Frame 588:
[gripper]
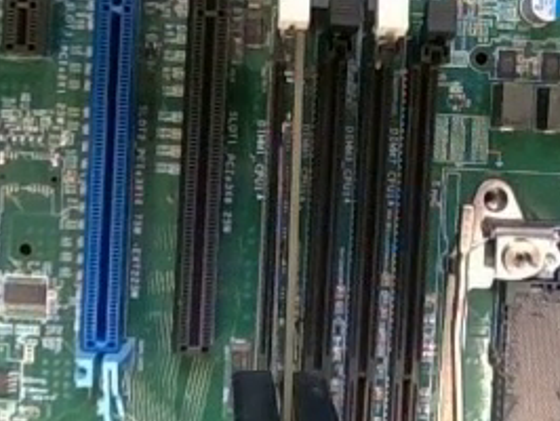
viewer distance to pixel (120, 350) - 18.5 cm.
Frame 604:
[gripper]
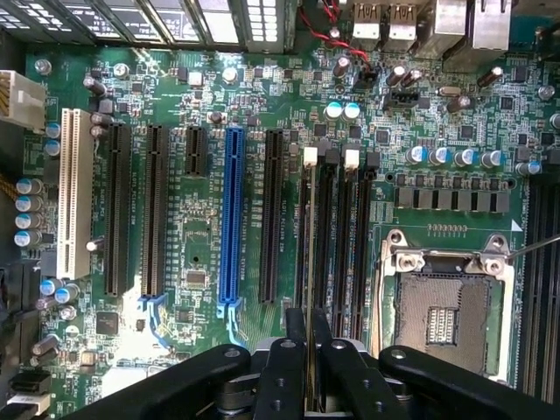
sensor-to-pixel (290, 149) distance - 18.4 cm.
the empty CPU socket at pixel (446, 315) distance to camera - 18.5 cm.
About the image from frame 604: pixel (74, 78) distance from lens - 18.3 cm.
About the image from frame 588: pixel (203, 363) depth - 19.4 cm.
